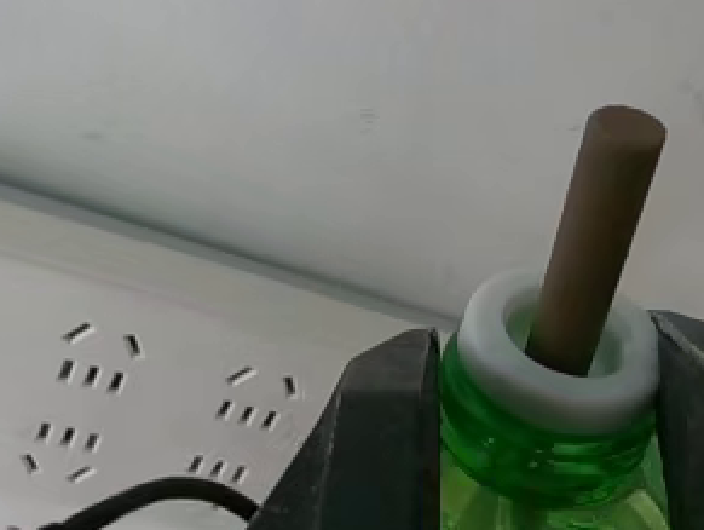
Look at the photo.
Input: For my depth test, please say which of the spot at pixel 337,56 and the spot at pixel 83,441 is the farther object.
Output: the spot at pixel 83,441
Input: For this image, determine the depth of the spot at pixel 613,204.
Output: 8.1 cm
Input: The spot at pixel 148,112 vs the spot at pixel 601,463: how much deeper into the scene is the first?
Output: 15.6 cm
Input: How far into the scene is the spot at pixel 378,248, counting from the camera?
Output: 28.1 cm
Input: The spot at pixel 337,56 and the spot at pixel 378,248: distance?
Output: 6.5 cm
